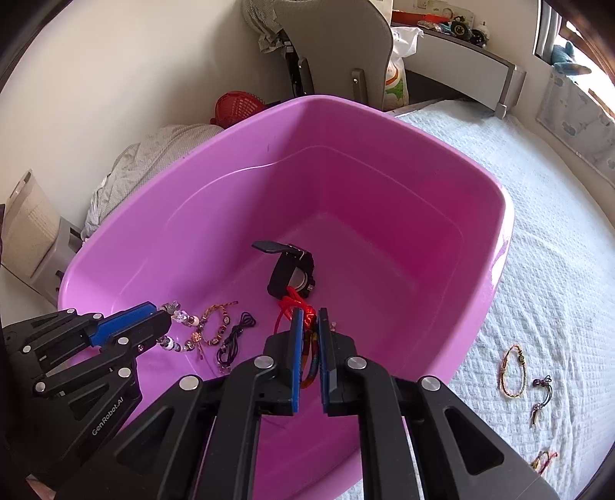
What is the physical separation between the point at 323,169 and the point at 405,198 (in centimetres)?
11.7

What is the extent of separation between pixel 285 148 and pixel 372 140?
10.1 centimetres

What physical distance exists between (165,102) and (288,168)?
965 millimetres

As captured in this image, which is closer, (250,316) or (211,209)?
(211,209)

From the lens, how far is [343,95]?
64.8 centimetres

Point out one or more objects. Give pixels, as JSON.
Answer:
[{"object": "key", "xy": [542, 400]}, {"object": "white bedspread", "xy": [557, 231]}, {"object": "black cord", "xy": [235, 339]}, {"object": "thin bracelet", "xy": [513, 371]}, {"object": "woven bracelet", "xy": [215, 323]}, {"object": "red cord bracelet", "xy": [292, 306]}]

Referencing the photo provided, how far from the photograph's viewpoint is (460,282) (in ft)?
0.467

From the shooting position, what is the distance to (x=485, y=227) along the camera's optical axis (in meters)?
0.150

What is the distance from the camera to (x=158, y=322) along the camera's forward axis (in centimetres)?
13.7

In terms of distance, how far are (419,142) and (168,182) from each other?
235mm

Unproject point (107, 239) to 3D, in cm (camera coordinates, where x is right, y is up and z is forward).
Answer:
(-18.2, 2.1, 15.5)

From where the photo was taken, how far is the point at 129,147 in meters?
0.715

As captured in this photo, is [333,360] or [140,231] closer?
[333,360]

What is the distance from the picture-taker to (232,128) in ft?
0.654

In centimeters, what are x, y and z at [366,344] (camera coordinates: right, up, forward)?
(7.0, -9.9, 27.1)

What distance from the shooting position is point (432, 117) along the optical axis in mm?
505

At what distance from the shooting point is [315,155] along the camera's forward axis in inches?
11.00
